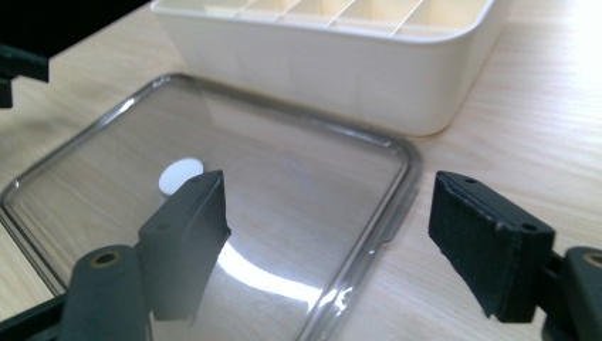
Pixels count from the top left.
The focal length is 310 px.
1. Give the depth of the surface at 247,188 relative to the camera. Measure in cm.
The depth is 22.1 centimetres.
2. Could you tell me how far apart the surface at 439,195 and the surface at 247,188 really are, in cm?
~15.1 centimetres
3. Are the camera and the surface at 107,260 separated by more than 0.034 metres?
Yes
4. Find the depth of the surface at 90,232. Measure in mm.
Roughly 225 millimetres.
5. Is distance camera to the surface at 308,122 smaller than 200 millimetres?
No
